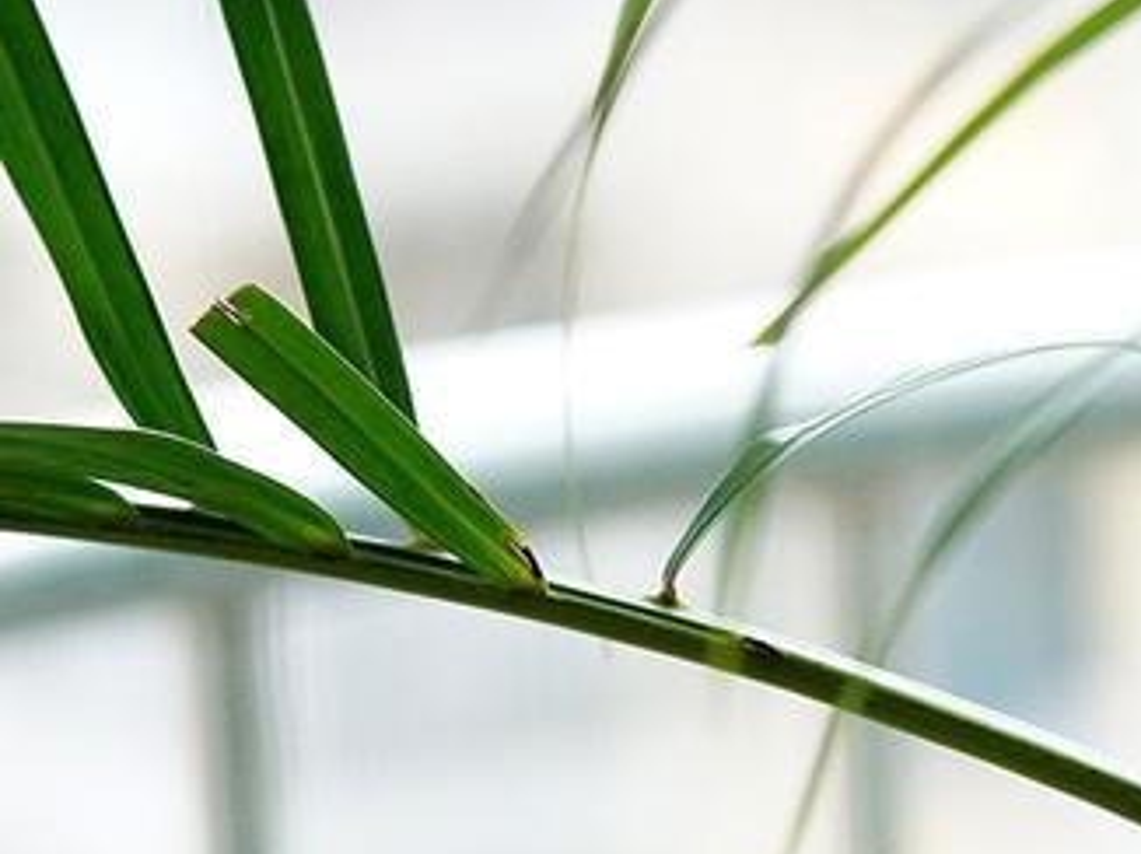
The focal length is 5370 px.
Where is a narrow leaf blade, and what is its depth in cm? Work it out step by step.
Position in the image: (362, 432)
Endpoints: (215, 306), (537, 586)
Span in the image = √((537 − 215)² + (586 − 306)²) = 427 px
Real span ≈ 5.9 cm
Depth = focal length × real span ÷ span in the image = 5370 × 5.9 ÷ 427 = 74.2 cm
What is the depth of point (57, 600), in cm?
110.8
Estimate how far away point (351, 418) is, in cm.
74.1
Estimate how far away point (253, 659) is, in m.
1.19
